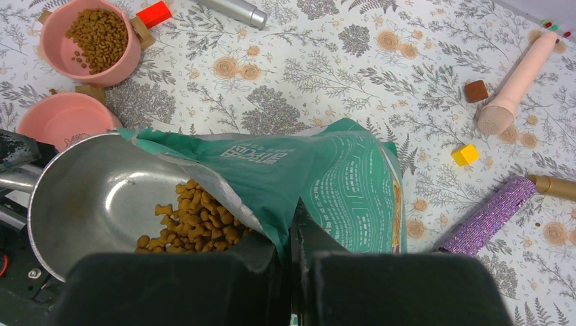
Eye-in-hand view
(1) closer to camera: the small wooden block near 90,92 or pixel 33,180?
a: pixel 33,180
b: the small wooden block near 90,92
Solution: a
(2) Please tell me the depth of the purple glitter stick near 488,216 as seen from the camera.
a: 195 centimetres
b: 44 centimetres
c: 93 centimetres
d: 411 centimetres
Solution: b
(3) i need the depth for pixel 32,270
a: 19 centimetres
b: 40 centimetres
c: 181 centimetres
d: 85 centimetres
Solution: b
(4) Checking: how far is the small wooden block near 90,92 from the purple glitter stick near 488,216?
a: 62 centimetres
b: 13 centimetres
c: 28 centimetres
Solution: a
(5) hey which is further back, pixel 105,110 or pixel 99,227
a: pixel 99,227
b: pixel 105,110
Solution: b
(6) Between pixel 87,96 and pixel 106,149, what's closest to the camera?
a: pixel 87,96
b: pixel 106,149
Solution: b
